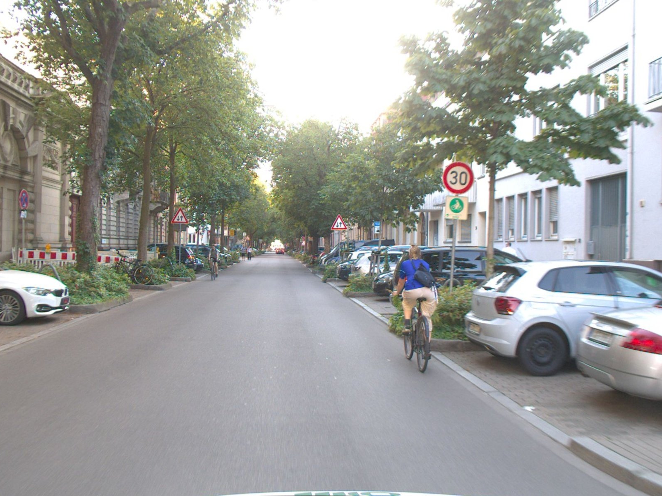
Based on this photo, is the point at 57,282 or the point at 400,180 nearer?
the point at 57,282

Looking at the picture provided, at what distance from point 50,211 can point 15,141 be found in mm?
4426

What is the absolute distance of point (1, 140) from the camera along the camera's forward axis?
24.4 meters

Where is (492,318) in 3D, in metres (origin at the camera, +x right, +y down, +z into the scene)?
(2.19, 0.91, 9.13)

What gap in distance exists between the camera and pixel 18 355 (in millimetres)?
9462

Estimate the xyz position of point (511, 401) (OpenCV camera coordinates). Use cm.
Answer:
(198, 161, 740)

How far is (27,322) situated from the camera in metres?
13.2

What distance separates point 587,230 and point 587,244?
16.5 inches

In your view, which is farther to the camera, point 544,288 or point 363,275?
point 363,275

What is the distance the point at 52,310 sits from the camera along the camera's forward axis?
12.9 meters

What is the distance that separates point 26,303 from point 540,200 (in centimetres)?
1838

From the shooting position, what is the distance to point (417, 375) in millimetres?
8738

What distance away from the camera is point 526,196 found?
25.7m

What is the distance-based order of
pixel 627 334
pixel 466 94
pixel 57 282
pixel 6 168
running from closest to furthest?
pixel 627 334 < pixel 466 94 < pixel 57 282 < pixel 6 168

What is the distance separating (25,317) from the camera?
12.6m

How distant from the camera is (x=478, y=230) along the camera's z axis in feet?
102

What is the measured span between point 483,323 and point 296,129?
116 ft

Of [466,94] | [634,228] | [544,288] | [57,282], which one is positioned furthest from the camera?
[634,228]

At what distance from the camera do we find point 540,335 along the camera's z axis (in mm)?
8654

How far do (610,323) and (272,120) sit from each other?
3941 centimetres

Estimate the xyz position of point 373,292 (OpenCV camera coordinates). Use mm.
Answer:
(1453, 1423, 22766)

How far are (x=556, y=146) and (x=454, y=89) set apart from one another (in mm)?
2019

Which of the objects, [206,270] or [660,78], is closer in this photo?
[660,78]
